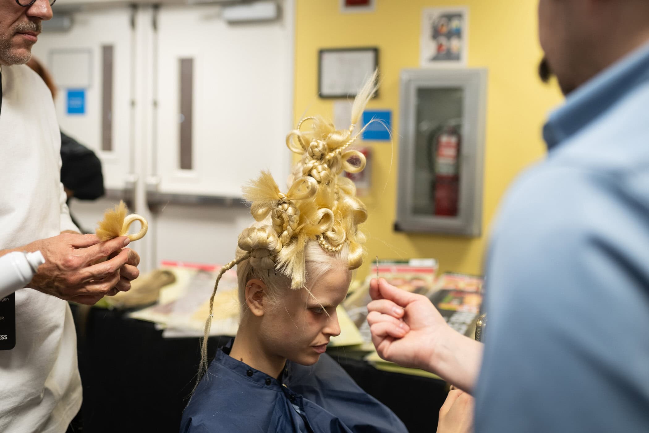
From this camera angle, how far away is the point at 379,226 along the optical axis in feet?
12.0

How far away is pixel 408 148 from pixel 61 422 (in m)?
2.61

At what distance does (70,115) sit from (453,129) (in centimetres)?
306

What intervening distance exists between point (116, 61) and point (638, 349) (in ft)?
14.3

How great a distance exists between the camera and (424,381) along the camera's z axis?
66.1 inches

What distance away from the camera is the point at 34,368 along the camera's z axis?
128cm

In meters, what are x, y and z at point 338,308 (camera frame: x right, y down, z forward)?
(0.06, 0.37, 2.19)

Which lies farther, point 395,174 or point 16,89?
point 395,174

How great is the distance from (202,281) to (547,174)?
7.34 feet

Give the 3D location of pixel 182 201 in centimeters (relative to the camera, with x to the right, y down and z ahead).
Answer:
(-107, -12, 407)

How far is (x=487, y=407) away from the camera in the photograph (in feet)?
1.61

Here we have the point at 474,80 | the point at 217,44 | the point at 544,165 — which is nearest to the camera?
the point at 544,165

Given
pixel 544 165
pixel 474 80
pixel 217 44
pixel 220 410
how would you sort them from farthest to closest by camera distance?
pixel 217 44, pixel 474 80, pixel 220 410, pixel 544 165

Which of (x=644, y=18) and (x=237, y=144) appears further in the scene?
(x=237, y=144)

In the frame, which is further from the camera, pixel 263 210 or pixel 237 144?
pixel 237 144

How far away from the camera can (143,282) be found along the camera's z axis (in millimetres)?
2416

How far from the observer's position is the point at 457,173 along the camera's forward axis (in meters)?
3.44

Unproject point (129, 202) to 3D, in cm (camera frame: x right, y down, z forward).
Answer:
(-151, -11, 420)

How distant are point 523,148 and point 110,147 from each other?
3.08 m

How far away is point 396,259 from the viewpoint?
12.3ft

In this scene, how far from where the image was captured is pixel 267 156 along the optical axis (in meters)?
3.93

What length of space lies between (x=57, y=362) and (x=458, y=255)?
2.64 meters

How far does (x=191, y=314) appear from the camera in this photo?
214 cm
